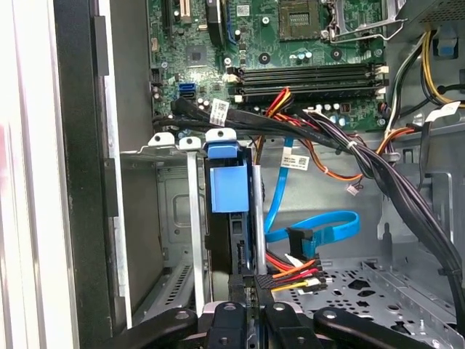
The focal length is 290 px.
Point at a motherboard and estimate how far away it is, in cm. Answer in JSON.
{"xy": [233, 51], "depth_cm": 30.1}
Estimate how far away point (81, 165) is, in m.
0.149
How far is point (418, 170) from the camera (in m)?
0.234
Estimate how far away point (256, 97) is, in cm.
28.3
